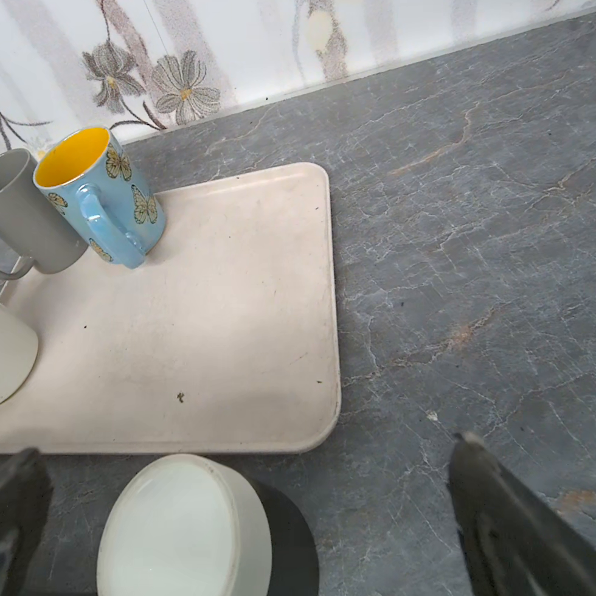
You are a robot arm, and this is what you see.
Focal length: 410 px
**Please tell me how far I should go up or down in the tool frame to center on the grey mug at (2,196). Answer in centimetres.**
down by 6.0

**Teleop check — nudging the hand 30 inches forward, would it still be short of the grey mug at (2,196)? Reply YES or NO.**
NO

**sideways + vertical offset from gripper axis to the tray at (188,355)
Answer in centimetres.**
left by 4.6, then down by 15.3

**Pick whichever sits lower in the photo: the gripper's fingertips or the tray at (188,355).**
the gripper's fingertips

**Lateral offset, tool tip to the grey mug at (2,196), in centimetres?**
left by 23.5

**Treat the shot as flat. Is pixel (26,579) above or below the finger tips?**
below

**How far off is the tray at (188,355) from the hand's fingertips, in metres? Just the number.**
0.262

